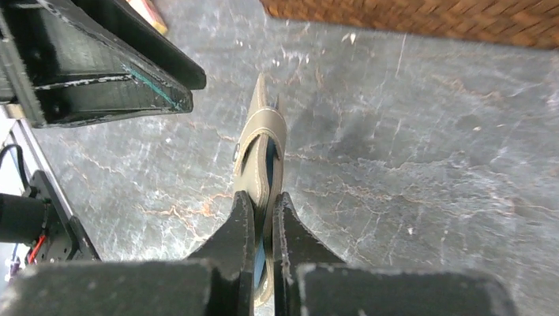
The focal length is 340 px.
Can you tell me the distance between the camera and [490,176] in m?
0.202

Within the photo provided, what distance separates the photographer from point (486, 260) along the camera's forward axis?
19.2 cm

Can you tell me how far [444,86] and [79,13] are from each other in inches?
8.67

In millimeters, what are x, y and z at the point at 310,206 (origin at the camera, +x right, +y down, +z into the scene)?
(24, 37, 259)

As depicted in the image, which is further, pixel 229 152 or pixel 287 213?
pixel 229 152

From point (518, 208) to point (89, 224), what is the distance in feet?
1.433

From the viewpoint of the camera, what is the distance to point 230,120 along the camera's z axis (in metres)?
0.331

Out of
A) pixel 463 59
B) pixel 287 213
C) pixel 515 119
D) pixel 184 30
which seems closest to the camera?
pixel 287 213

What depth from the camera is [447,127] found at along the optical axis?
0.222 meters

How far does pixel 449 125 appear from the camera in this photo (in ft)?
0.727

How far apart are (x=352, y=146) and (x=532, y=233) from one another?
118 millimetres

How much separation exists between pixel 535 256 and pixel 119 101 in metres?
0.241

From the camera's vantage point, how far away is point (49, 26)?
168mm

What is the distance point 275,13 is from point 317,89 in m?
0.098

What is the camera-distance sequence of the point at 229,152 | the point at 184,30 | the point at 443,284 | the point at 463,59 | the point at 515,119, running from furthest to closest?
the point at 184,30
the point at 229,152
the point at 463,59
the point at 515,119
the point at 443,284

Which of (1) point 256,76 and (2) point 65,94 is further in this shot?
(1) point 256,76

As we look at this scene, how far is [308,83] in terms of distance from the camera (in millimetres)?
292

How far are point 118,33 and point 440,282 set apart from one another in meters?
0.227

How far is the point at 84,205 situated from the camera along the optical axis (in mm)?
434

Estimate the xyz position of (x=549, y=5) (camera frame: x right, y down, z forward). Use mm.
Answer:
(134, -76, 173)

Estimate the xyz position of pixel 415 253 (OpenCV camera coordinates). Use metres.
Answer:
(0.084, 0.059, 0.212)

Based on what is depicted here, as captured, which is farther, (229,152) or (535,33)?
(229,152)

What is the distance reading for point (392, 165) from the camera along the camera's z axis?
9.25 inches
